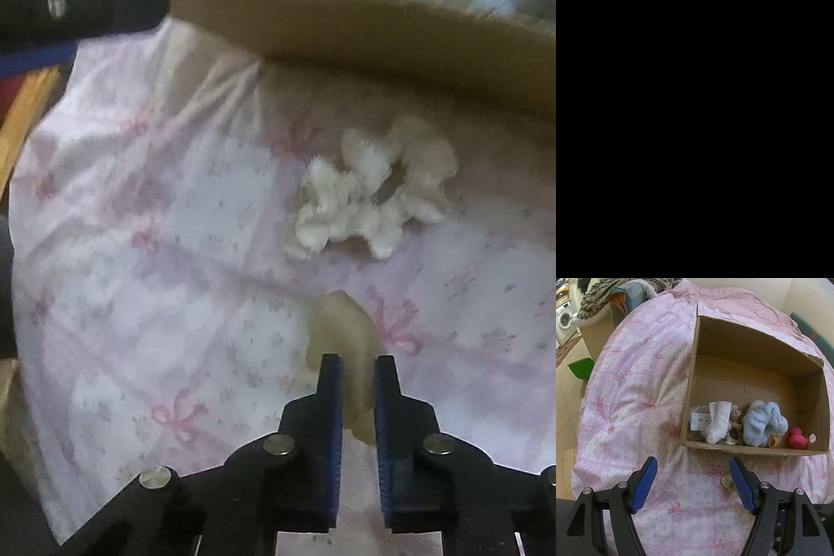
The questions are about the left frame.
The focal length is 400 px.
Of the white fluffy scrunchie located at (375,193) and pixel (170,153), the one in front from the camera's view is the white fluffy scrunchie located at (375,193).
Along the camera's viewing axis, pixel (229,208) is 0.18 metres out.
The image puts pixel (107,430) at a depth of 0.16 metres.
